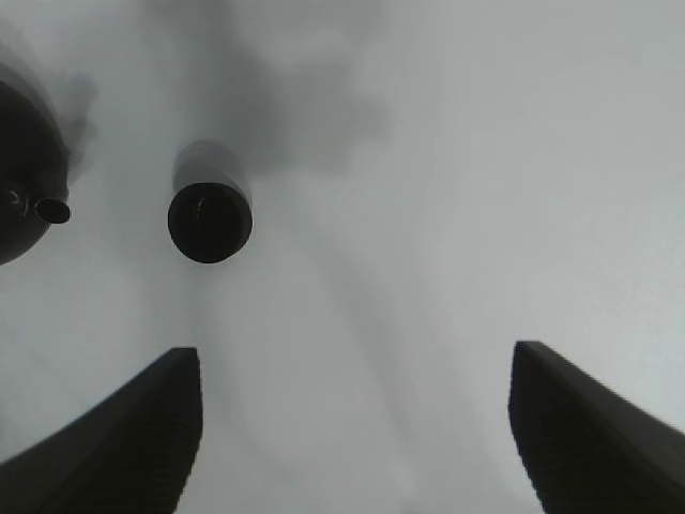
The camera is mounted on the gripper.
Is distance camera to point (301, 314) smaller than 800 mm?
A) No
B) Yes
B
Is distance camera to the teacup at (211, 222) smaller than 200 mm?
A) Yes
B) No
B
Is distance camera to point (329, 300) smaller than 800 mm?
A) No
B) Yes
B
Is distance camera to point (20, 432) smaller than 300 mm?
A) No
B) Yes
A
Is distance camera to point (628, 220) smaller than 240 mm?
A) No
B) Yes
A
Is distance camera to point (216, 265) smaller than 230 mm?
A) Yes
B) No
B
